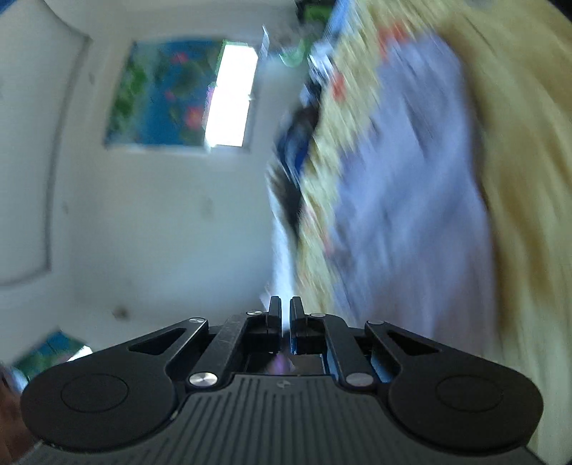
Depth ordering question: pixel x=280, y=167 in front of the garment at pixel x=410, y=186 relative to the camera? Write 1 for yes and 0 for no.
0

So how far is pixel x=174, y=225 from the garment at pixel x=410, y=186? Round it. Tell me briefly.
About 2.3 m.

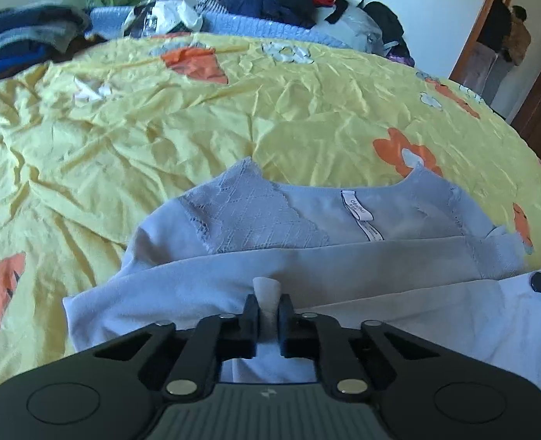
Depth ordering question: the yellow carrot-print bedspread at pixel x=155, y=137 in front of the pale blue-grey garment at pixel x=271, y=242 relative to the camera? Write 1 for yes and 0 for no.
0

